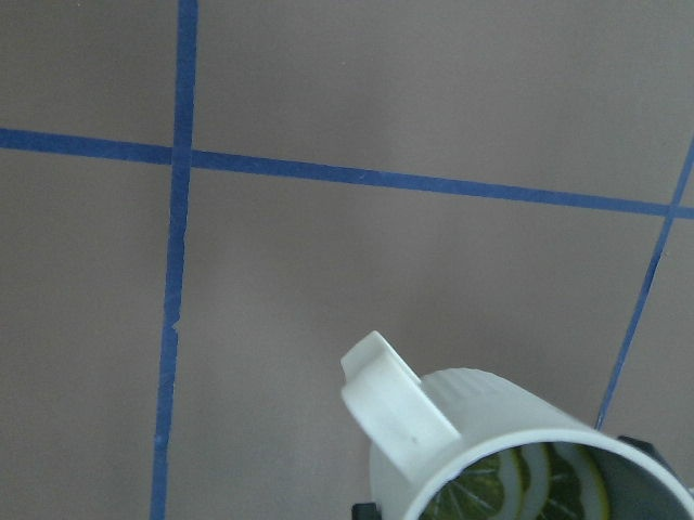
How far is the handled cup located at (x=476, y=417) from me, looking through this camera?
0.171 m
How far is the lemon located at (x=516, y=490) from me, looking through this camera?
0.193 m
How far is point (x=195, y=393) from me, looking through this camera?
0.328 m
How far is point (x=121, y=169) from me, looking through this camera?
0.271 m
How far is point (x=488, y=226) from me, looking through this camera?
0.363 m
